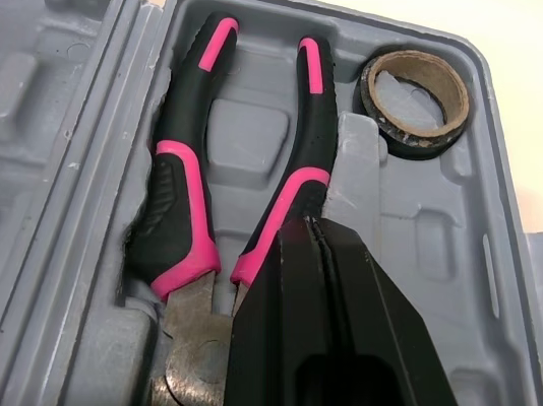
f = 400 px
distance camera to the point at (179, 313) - 0.091m
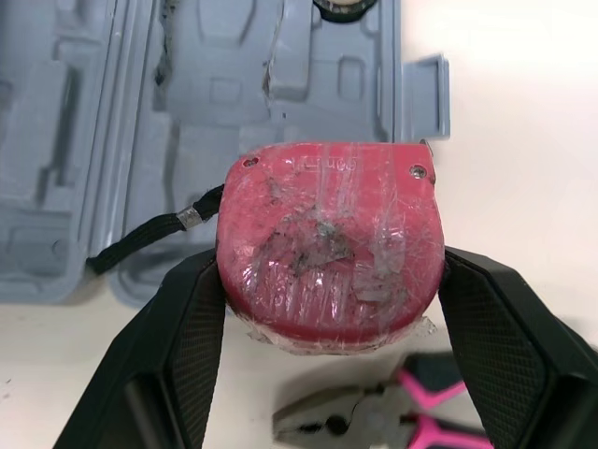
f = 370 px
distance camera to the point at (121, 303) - 0.145m
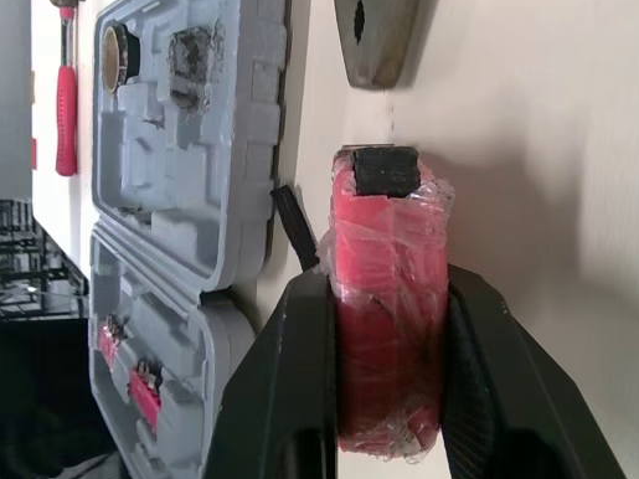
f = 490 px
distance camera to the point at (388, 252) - 0.075m
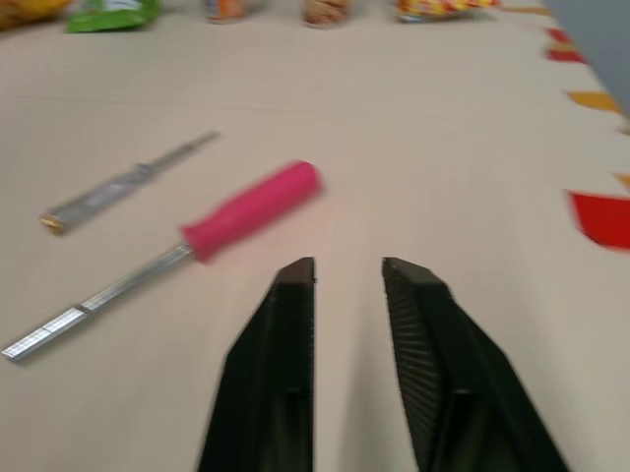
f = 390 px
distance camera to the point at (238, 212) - 0.204m
